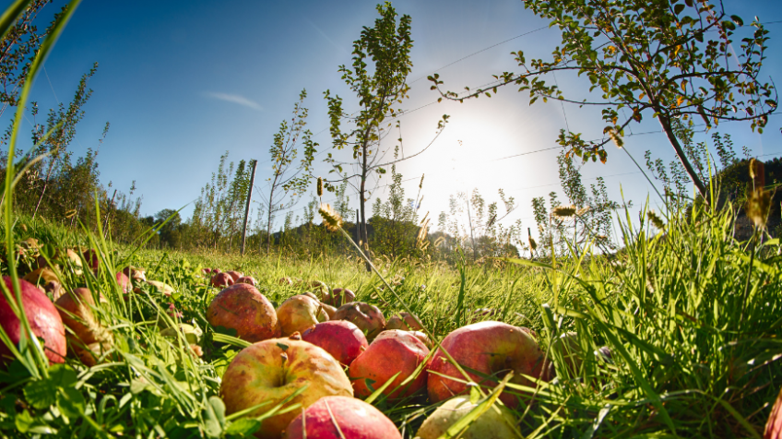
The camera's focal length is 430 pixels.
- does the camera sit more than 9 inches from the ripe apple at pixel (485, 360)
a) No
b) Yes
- b) Yes
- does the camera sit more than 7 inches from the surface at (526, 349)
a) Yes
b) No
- a) Yes
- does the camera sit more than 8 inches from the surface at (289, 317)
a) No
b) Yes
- b) Yes
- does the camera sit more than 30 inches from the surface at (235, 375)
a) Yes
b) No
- b) No
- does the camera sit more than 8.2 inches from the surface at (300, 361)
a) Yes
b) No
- a) Yes
